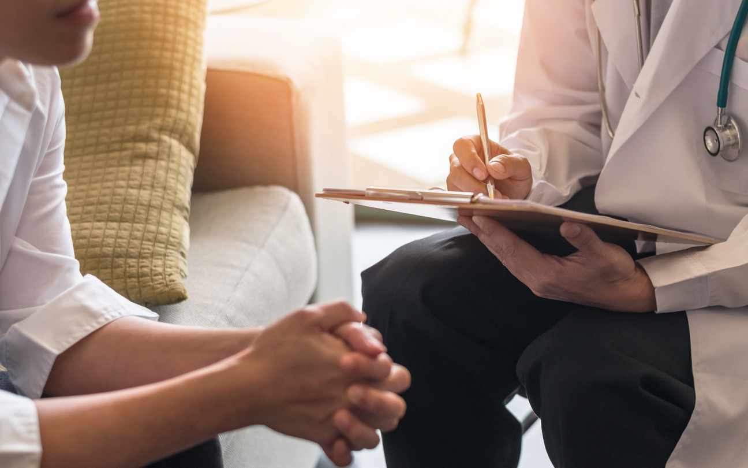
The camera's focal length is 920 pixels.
Quick one: the stethoscope chest piece nearer the lens than point (385, 381)?
No
Any idea how far point (646, 275) is from the stethoscope chest piece @ (723, 137)? Round it.
Around 13 cm
What's the range from the camera to the clipboard @ (504, 214)? Round it.
Around 70 cm
What distance separates point (69, 345) from the camera? Round it.
Around 72 cm
How far does the camera sit from point (646, 275)? Round it.
Around 76 cm
So how far is point (42, 303) from the clipboard @ (504, 214)? Round it.
Around 37 cm
From the camera, how far is point (42, 303)? Round it.
Around 74 cm
